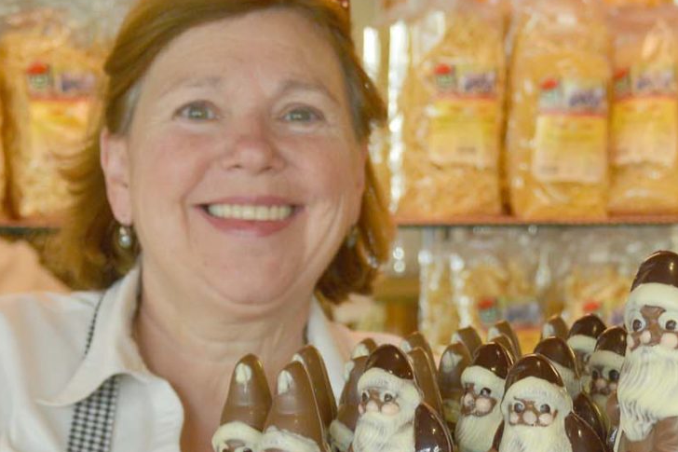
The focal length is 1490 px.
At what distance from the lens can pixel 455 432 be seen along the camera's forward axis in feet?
2.76

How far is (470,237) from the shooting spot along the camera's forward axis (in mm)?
2268

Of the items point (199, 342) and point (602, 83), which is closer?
point (199, 342)

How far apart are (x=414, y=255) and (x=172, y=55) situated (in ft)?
2.94

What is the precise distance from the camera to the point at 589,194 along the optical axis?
2.20m

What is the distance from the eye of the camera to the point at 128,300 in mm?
1516

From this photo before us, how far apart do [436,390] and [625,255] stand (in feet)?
4.95

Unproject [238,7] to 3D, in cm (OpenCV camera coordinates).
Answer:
(-9, -21, 144)

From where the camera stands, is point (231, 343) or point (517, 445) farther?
point (231, 343)

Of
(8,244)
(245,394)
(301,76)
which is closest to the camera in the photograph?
(245,394)

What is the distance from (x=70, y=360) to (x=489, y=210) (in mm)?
856

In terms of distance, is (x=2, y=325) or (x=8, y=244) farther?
(x=8, y=244)

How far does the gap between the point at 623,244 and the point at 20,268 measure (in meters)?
0.90

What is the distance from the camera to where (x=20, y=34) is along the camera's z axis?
7.00 ft

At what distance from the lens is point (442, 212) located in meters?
2.18

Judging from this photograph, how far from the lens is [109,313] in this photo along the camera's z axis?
150 cm

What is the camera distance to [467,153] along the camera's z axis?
7.14ft

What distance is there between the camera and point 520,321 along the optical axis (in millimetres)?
2262

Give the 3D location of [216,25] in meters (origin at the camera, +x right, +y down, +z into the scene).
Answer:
(-0.11, -0.19, 1.44)

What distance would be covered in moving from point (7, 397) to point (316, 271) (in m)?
0.32

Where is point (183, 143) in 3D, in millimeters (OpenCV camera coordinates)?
(-144, -76, 1420)

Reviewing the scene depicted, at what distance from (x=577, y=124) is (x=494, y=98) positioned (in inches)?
5.0

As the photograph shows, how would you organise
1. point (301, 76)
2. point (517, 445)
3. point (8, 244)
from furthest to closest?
point (8, 244)
point (301, 76)
point (517, 445)
